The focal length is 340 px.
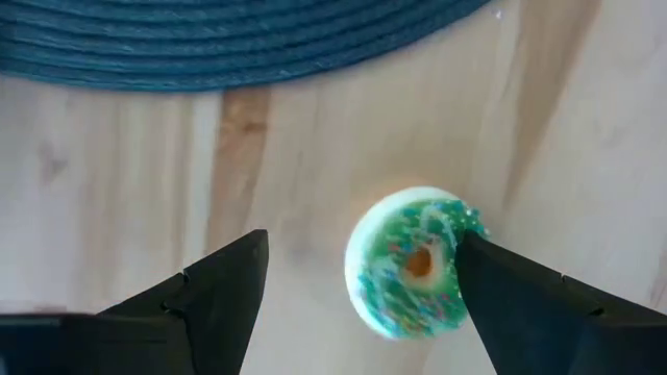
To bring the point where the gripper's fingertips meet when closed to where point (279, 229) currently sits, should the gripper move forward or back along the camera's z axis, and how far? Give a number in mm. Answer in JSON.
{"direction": "forward", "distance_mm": 27}

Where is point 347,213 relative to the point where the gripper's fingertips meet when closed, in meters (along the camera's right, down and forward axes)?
(-0.005, -0.010, 0.029)

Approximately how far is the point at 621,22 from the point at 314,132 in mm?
139

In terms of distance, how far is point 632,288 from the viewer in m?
0.162

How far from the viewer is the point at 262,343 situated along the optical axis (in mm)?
142

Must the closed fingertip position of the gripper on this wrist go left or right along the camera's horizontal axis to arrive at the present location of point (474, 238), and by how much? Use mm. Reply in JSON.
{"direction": "right", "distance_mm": 31}

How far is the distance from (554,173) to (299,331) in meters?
0.131

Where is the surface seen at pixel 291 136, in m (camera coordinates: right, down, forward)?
(-0.017, -0.021, 0.132)

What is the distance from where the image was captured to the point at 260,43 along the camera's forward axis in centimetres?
12.4

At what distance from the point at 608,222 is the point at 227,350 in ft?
0.565

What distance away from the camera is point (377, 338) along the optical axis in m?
0.148

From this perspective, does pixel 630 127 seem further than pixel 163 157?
Yes

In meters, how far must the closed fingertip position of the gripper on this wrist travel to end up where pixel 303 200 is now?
0.038

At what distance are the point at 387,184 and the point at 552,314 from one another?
8.2cm

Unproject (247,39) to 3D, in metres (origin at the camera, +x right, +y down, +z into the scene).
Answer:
(-0.032, -0.056, 0.123)

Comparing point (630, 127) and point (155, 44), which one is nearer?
point (155, 44)

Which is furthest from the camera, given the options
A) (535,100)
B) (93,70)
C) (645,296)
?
(645,296)

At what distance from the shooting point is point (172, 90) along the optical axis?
0.122m

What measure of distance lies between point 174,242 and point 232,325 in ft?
0.223

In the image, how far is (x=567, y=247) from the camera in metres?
0.154

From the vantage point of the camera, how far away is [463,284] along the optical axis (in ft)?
0.326

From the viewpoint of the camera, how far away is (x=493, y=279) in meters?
0.084

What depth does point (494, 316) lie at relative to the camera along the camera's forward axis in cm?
8.4

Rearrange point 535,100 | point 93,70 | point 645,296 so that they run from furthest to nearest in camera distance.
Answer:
point 645,296, point 535,100, point 93,70

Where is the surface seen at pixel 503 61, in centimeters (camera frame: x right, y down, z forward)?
(6.9, -5.3, 13.8)

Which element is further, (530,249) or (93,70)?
(530,249)

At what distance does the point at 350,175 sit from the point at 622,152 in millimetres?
125
